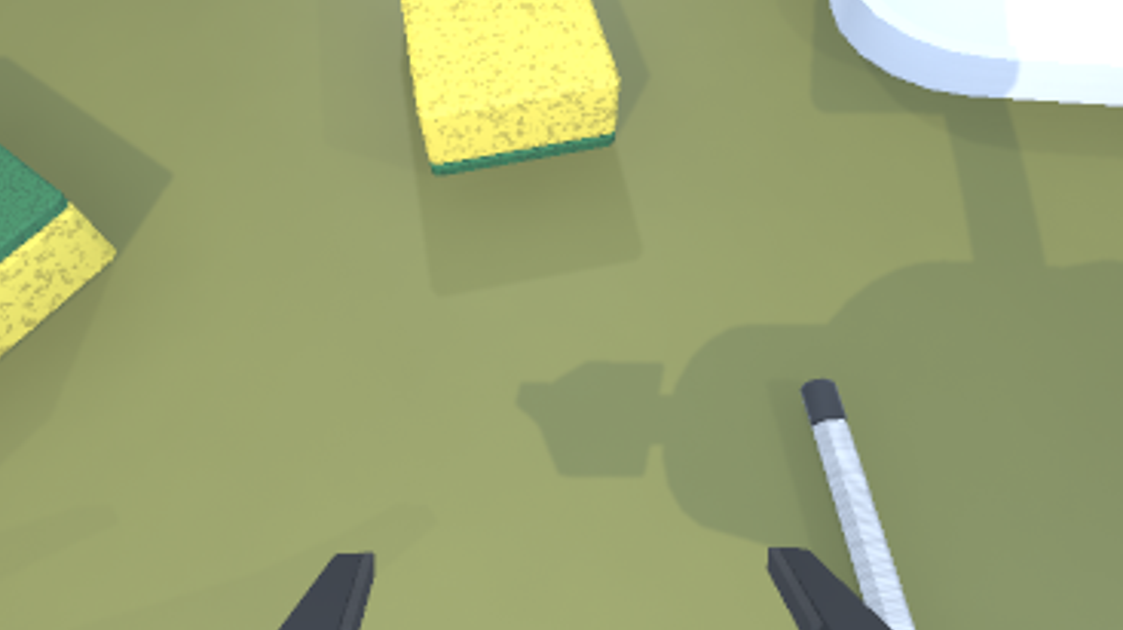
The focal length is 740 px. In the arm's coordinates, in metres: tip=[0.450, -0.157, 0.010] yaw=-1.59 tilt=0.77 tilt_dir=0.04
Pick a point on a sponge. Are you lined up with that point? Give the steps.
Sponge: pixel (503, 41)
Going straight down, the gripper lands at: (568, 605)
Offset right in the picture: about -0.014 m
Offset up in the picture: about 0.163 m
Picture right, in the arm's axes = (cos(yaw), sin(yaw)) = (cos(-1.59), sin(-1.59)) = (-0.019, -1.000)
Picture up, in the arm's axes = (-sin(yaw), cos(yaw)) = (1.000, -0.019)
Move = offset right * picture right + offset up * picture up = -0.014 * (-0.019, -1.000) + 0.163 * (1.000, -0.019) = (0.163, 0.011) m
New position = tip + move = (0.450, -0.157) + (0.163, 0.011) = (0.613, -0.146) m
Distance to move = sqrt(0.163^2 + 0.011^2) = 0.163 m
Lined up (within 0.02 m)? 0.163 >= 0.02, so no
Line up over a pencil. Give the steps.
Pencil: pixel (858, 509)
Going straight down, the gripper lands at: (568, 605)
Offset right in the picture: about 0.072 m
Offset up in the picture: about 0.018 m
Picture right, in the arm's axes = (cos(yaw), sin(yaw)) = (cos(-1.59), sin(-1.59)) = (-0.019, -1.000)
Picture up, in the arm's axes = (-sin(yaw), cos(yaw)) = (1.000, -0.019)
Move = offset right * picture right + offset up * picture up = 0.072 * (-0.019, -1.000) + 0.018 * (1.000, -0.019) = (0.017, -0.072) m
New position = tip + move = (0.450, -0.157) + (0.017, -0.072) = (0.467, -0.229) m
Distance to move = sqrt(0.017^2 + (-0.072)^2) = 0.074 m
Lined up already (within 0.02 m)? 0.074 >= 0.02, so no
